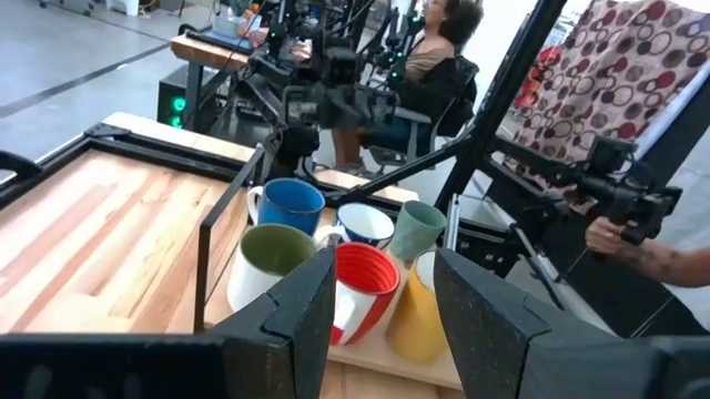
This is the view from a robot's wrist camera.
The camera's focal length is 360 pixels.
[request] For lining up with the yellow mug at pixel (415, 328), which lateral direction is correct for the gripper?
[reply] right
[request] gripper left or right of the white handle at pixel (326, 231)?
[reply] right
[request] Toward the yellow mug at pixel (415, 328), how far does the wooden board at pixel (371, 355) need to go in each camera direction: left/right, up/down, forward/back?
[reply] right: 5.2 centimeters, up: 3.9 centimeters and back: 1.7 centimeters
[request] Where is the wooden board at pixel (371, 355) vertically in the frame compared to the white handle at pixel (326, 231), up or down?
[reply] down
[request] Moving the gripper 20 centimeters ahead, are its fingertips left short of the white handle at pixel (326, 231)? (yes/no)
[reply] yes
